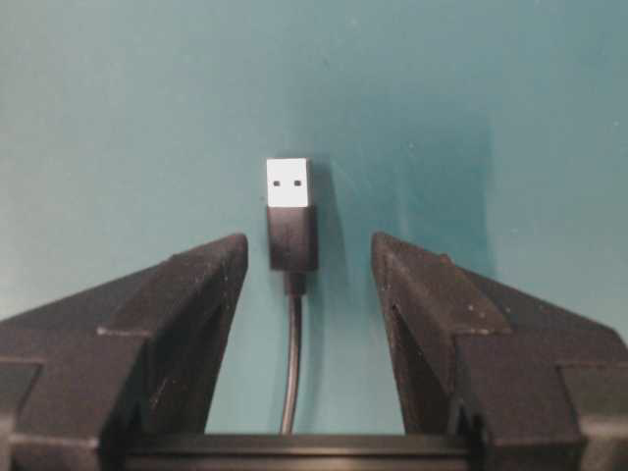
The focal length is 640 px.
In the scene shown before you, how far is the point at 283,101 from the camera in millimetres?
186

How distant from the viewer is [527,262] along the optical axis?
0.188m

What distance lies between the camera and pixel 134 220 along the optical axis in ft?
0.648

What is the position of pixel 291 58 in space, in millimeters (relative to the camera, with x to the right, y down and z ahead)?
(-5, -53, 183)

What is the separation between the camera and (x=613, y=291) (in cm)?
18.7

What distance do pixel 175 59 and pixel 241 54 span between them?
0.020 meters

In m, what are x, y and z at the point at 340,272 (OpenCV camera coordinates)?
(0.009, 0.009, 0.195)

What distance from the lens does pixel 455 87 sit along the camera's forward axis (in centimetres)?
18.0

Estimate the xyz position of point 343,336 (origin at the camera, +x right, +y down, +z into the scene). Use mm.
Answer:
(11, 29, 199)

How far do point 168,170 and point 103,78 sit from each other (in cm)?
3.3

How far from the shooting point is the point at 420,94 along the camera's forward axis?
0.596 feet

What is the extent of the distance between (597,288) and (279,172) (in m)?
0.099

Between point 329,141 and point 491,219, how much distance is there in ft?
0.172

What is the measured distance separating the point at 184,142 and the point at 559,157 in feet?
0.358

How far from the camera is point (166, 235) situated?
0.198 m

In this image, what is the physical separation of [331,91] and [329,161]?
0.066ft

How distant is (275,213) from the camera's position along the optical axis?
18.5 cm

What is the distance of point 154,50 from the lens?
0.187 metres
